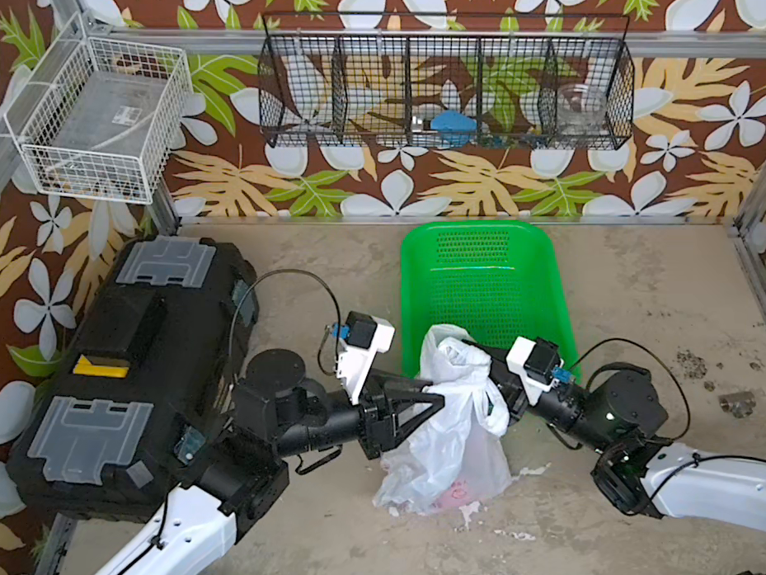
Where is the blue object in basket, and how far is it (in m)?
(450, 125), 0.964 m
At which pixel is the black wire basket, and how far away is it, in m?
(388, 81), 0.998 m
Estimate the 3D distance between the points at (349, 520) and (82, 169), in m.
0.597
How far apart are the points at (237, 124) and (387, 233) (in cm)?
34.6
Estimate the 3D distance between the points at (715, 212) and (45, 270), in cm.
122.8
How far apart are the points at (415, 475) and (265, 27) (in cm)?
69.2
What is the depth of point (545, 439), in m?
0.936
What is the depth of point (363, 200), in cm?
123.4
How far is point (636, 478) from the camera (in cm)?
63.6
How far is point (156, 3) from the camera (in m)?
0.917
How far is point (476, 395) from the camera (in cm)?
68.6
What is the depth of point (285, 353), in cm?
59.6
